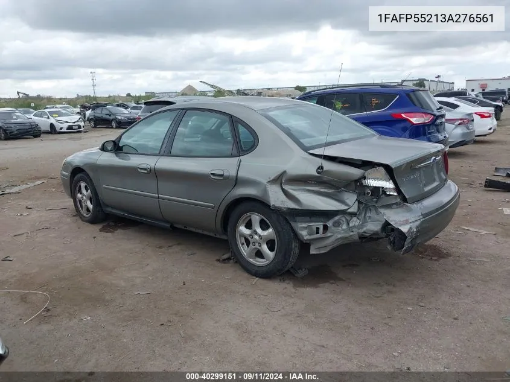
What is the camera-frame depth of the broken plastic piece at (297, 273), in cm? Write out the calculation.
Edge pixels: (288, 270), (308, 272)
True span across the view ≈ 18.5 cm
Apparent span = √((308 - 288)² + (272 - 270)²) = 20 px
Focal length ≈ 460 px
Distance = focal length × true span / apparent span = 460 × 18.5 / 20 = 425.5 cm
